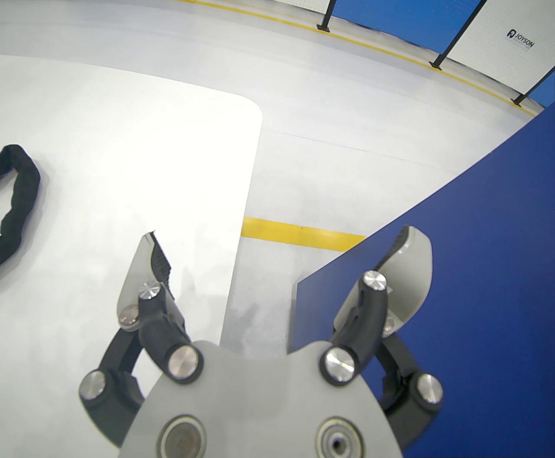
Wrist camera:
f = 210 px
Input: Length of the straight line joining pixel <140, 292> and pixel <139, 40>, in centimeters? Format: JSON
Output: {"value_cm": 212.0}
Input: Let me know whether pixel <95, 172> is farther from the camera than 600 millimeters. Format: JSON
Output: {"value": false}
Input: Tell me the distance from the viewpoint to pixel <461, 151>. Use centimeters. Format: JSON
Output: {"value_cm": 162.1}
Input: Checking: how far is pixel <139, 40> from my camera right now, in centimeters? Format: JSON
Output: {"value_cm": 141.8}
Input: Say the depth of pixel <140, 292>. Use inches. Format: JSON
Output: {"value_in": 3.1}
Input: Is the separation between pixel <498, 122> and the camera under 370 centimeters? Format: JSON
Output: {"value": true}
